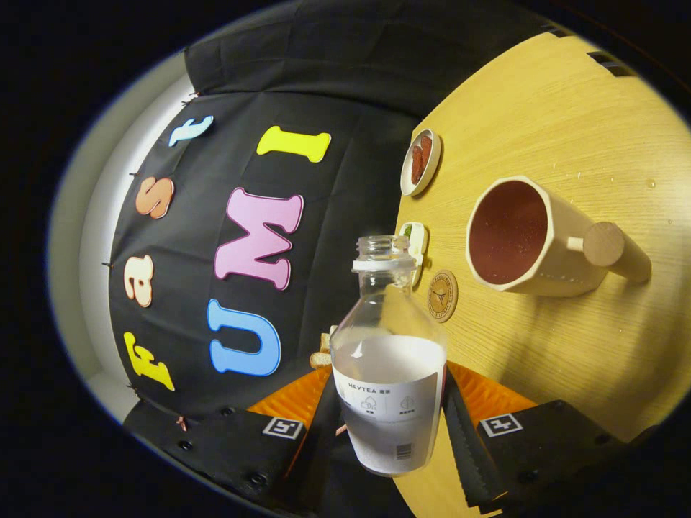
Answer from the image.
Compute the depth of the bottle seen at 388,352 in camera coordinates.
=> Around 3.8 inches.
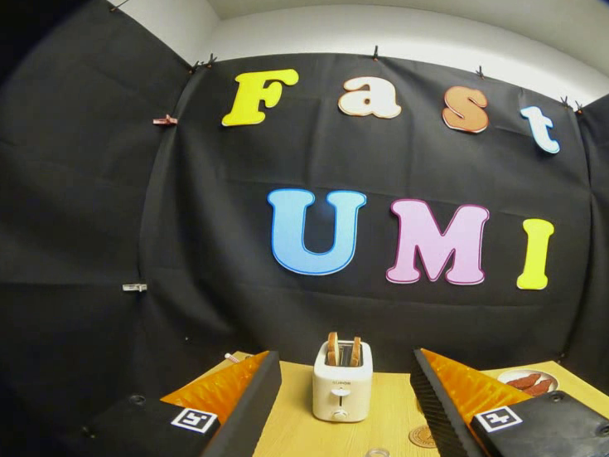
Compute the depth of the round brown coaster seen at 422,436 in camera coordinates.
=> Around 13.8 inches.
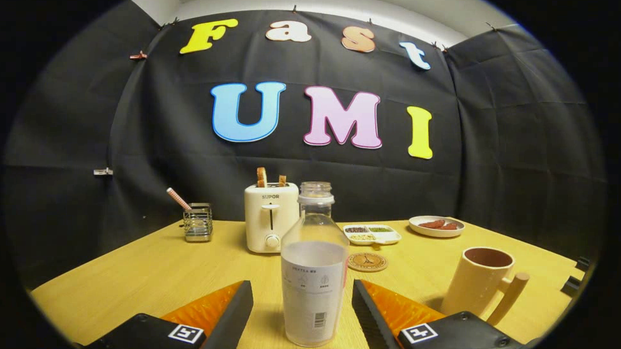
Compute the depth of the coaster seen at 367,261 in camera coordinates.
=> Around 15.2 inches.
